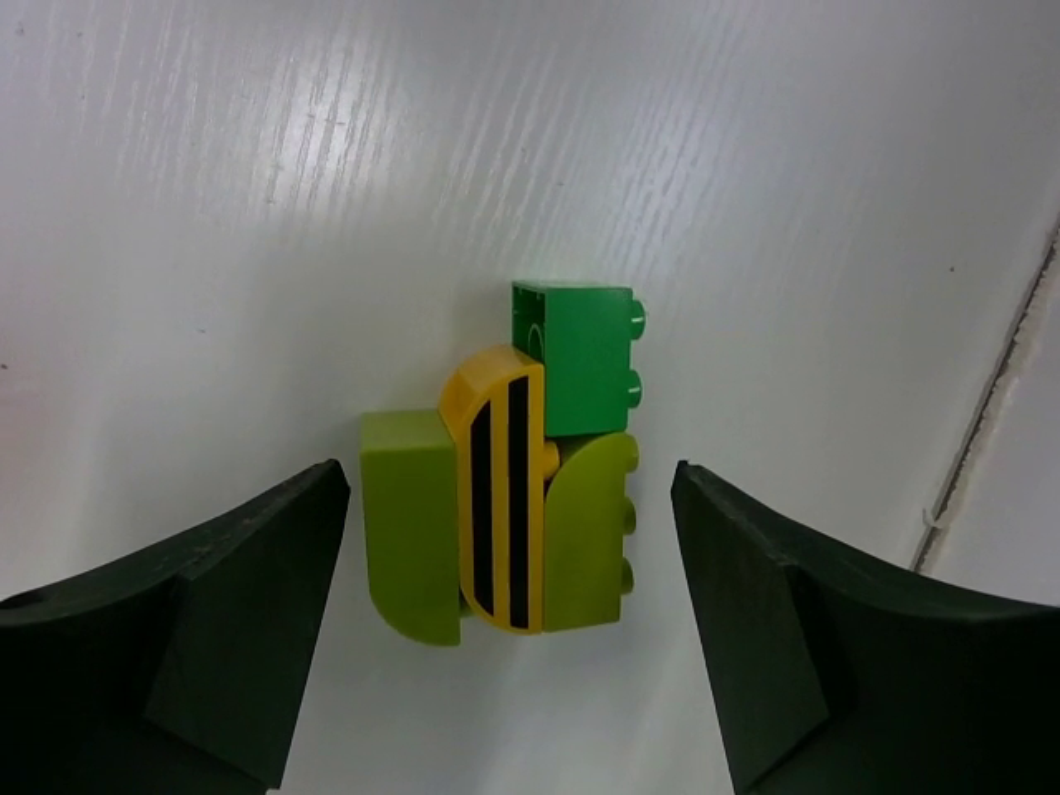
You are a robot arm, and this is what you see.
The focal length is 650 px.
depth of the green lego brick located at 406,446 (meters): 0.131
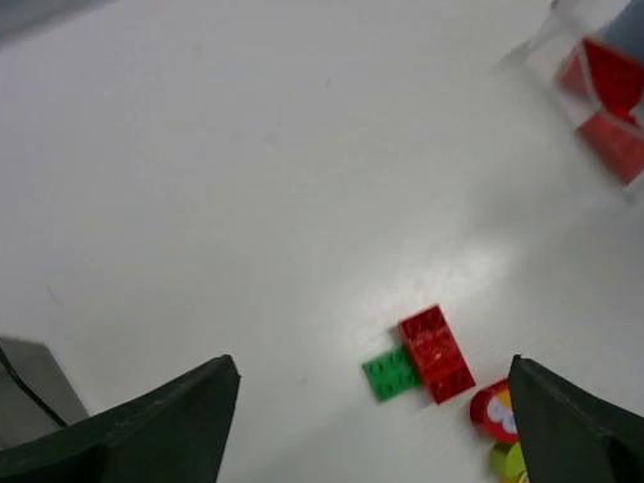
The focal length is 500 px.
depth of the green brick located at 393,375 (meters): 0.357
